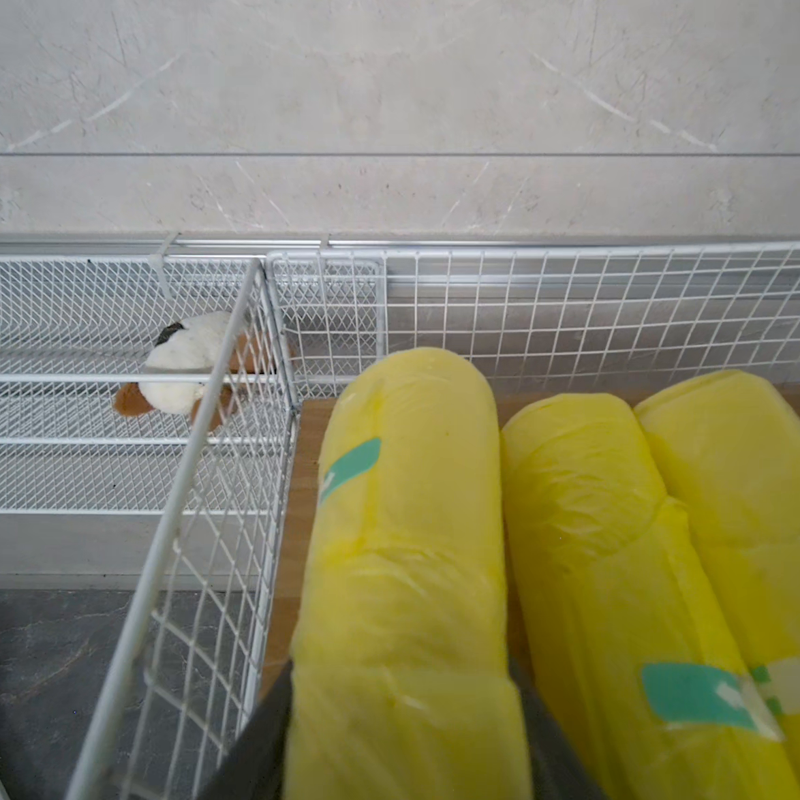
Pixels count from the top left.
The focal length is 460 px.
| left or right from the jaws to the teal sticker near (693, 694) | right |
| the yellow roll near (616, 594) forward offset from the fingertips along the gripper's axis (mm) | 16 |
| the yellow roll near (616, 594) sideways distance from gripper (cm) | right 4.8 |
